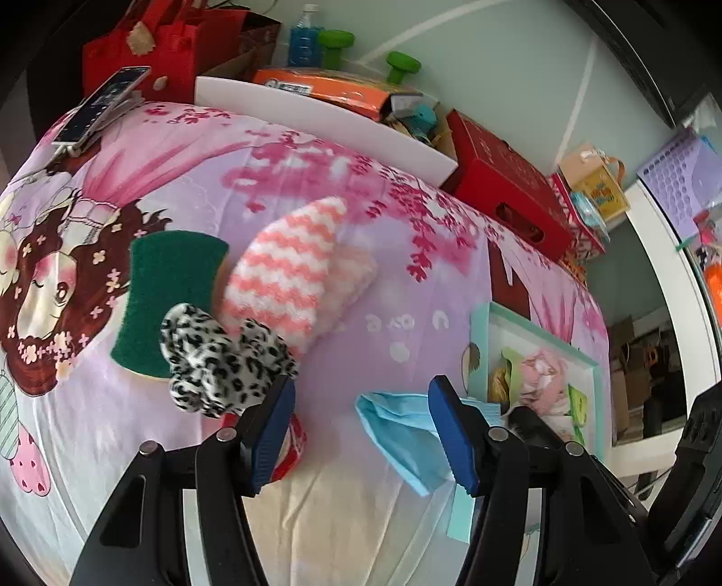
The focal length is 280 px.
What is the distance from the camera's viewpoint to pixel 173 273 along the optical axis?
0.481 ft

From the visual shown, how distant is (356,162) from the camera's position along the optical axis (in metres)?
0.31

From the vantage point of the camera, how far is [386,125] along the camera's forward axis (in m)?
0.31

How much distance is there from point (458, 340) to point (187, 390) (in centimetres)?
23.6

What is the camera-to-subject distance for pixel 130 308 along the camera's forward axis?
12.7 cm

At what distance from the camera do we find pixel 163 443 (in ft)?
0.43

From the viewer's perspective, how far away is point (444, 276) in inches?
11.33

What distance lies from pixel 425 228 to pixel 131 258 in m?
0.29

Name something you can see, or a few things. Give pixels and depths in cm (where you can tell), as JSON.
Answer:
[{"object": "blue face mask", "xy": [402, 433]}, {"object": "leopard-print scrunchie", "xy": [221, 361], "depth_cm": 10.7}, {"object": "tray", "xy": [533, 329], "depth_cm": 28.5}, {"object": "white board", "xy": [316, 122], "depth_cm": 30.8}, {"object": "red-white band", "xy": [293, 446]}, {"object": "smartphone", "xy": [99, 108]}]

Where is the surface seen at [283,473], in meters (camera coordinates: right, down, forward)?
(-0.047, 0.101, 0.146)

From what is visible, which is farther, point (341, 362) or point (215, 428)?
point (341, 362)

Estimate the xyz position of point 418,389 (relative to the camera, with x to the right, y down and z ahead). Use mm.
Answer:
(49, 66, 222)

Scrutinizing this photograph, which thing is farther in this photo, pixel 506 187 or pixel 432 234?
pixel 506 187

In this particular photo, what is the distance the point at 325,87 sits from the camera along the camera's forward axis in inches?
11.48

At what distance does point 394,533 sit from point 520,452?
0.543ft

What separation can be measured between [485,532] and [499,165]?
54.7cm

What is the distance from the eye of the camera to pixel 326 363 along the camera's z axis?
0.656 ft

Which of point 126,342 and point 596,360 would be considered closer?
point 126,342
